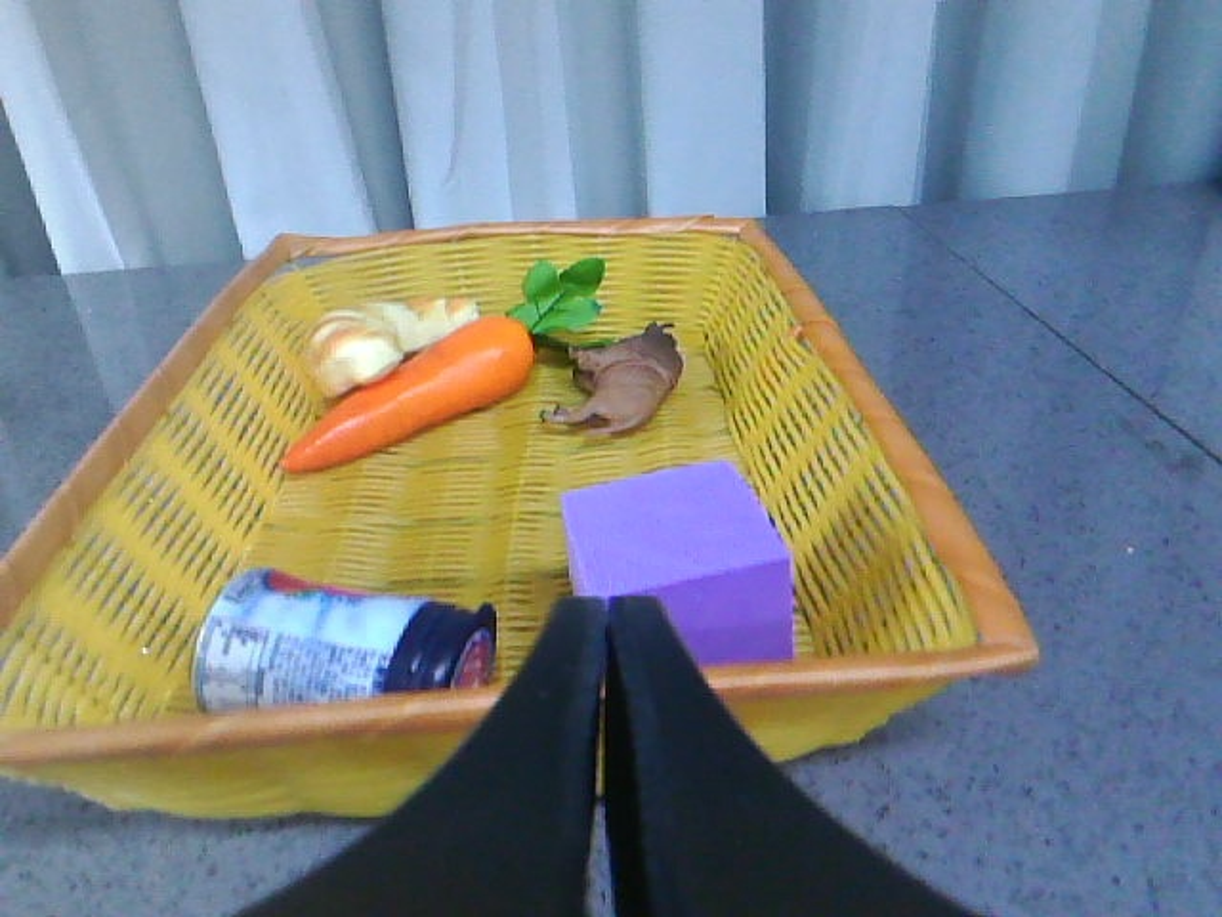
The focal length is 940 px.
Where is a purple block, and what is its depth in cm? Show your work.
Position in the image: (684, 535)
Opposite edges: (572, 581), (788, 556)
Apparent span = sqrt((788 - 572)^2 + (581 - 556)^2) = 217 px
Actual span: about 6.5 cm
Distance from the camera = focal length * actual span / apparent span = 940 * 6.5 / 217 = 28.2 cm
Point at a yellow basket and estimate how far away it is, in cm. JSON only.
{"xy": [180, 501], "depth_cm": 36.1}
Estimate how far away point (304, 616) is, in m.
0.28
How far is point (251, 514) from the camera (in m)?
0.40
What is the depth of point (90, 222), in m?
0.68
